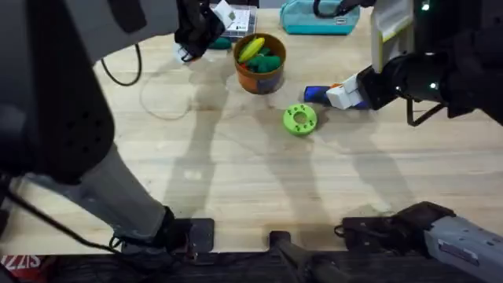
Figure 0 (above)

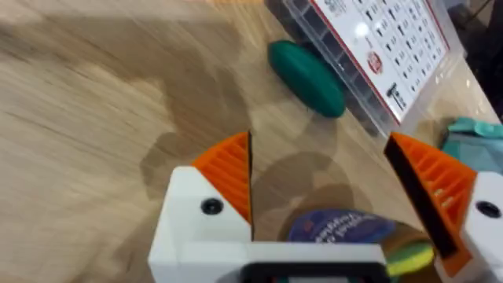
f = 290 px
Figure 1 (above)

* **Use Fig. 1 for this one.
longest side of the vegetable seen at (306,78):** 9.1 centimetres.
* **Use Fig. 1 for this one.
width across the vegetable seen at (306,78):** 3.6 centimetres.
